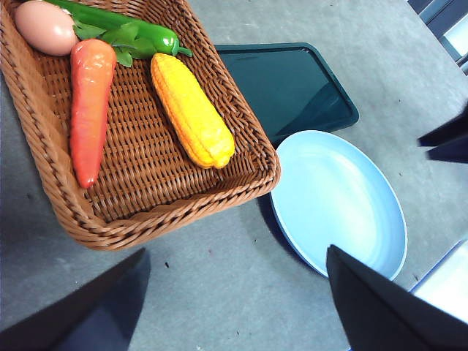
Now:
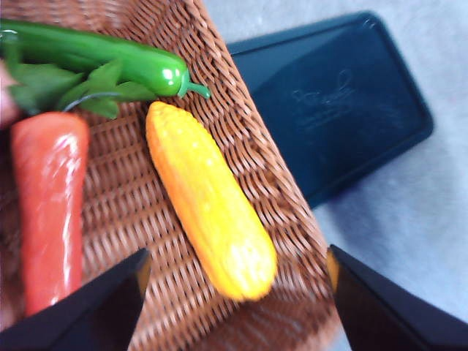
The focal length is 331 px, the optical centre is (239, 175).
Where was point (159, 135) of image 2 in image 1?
[159, 65]
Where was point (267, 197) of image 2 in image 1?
[229, 113]
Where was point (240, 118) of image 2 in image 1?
[211, 64]
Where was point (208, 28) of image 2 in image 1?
[192, 16]
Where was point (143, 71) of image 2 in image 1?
[151, 34]
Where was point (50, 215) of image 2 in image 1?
[91, 91]
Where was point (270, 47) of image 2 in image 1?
[235, 52]
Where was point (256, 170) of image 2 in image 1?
[221, 97]
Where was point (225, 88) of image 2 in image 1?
[202, 48]
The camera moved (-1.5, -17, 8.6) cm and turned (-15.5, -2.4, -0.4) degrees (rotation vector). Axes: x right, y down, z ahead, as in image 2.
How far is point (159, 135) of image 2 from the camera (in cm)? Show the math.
In image 1: (159, 65)
Lens distortion: small
With the camera's turn undone = (159, 65) rotated by (15.5, 2.4, 0.4) degrees = (165, -46)
Disparity in y = -46 - 135 = -181 px
Pixels from centre = -46 - 175 = -221 px
Depth = (focal length * move down - pixels from centre * move ahead) / disparity = (331 * (-17) - (-221) * 8.6) / (-181) = (-5627 - (-1900.6)) / (-181) = -3726.4 / (-181) = 20.6 cm
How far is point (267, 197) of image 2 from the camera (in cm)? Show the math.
In image 1: (229, 113)
Lens distortion: small
With the camera's turn undone = (229, 113) rotated by (15.5, 2.4, 0.4) degrees = (243, 13)
Disparity in y = 13 - 197 = -184 px
Pixels from centre = 13 - 175 = -162 px
Depth = (focal length * move down - pixels from centre * move ahead) / disparity = (331 * (-17) - (-162) * 8.6) / (-184) = (-5627 - (-1393.2)) / (-184) = -4233.8 / (-184) = 23.0 cm
